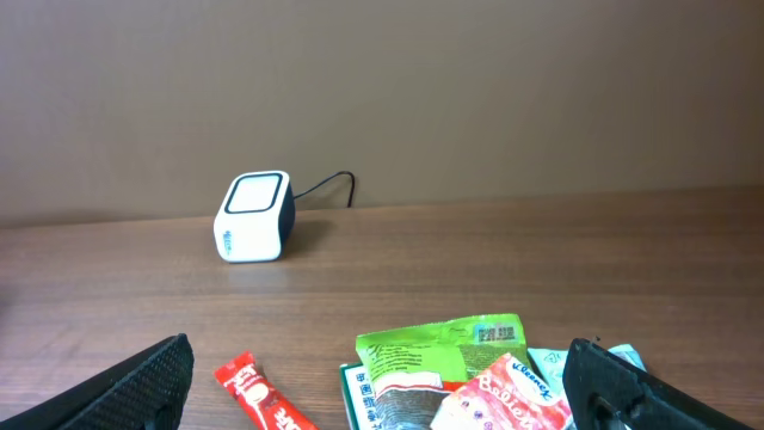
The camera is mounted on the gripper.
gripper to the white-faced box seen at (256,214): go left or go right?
left
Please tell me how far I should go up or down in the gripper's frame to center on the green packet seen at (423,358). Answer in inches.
The TCP, moving up or down in the gripper's frame to center on the green packet seen at (423,358), needs to go 5.5 inches down.
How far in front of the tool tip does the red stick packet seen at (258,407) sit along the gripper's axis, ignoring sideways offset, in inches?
Estimated 5.1 inches.
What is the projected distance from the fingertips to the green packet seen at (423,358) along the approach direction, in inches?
5.4 inches forward.
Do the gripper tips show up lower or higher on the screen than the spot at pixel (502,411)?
In the picture, the gripper tips appear higher than the spot at pixel (502,411).
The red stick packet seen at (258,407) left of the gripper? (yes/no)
Yes
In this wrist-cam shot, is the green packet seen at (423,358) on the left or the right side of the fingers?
That's right.
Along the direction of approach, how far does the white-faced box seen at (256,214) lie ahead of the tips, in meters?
Roughly 0.386 meters ahead of the tips.
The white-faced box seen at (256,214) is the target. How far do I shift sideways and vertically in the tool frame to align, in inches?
The sideways and vertical offset from the gripper's axis to the white-faced box seen at (256,214) is 6.4 inches left and 5.5 inches down.
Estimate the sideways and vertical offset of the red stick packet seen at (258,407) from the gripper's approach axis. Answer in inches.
Move the gripper 3.6 inches left and 7.2 inches down.
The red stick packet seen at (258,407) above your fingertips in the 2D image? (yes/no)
No.
